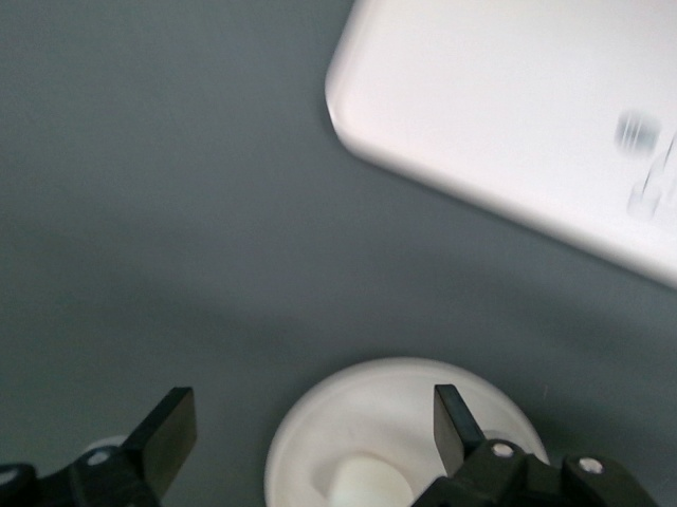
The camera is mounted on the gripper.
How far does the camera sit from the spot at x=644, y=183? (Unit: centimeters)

Close to 27.1cm.

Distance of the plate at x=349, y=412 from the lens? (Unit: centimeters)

I'd say 29.8cm.

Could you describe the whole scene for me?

The view looks down on a plain grey surface with soft shadows across it. A large, smooth white object with rounded corners fills the upper right, and a round white dish-like item with a pale rounded shape on it is at the bottom. Two black gripper fingers with visible screws reach in from the lower edge.

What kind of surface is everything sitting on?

A plain, dark grey surface

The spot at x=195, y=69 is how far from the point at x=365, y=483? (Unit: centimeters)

About 33.0cm, straight-line.

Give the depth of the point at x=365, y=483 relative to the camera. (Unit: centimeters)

Somewhere near 30.6cm.

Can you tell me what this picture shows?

It shows a gripper's two black fingers above a grey surface, with a round white dish-like object and a larger white object with rounded corners nearby.

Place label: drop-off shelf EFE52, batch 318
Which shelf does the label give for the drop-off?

The label gives shelf EFE52.

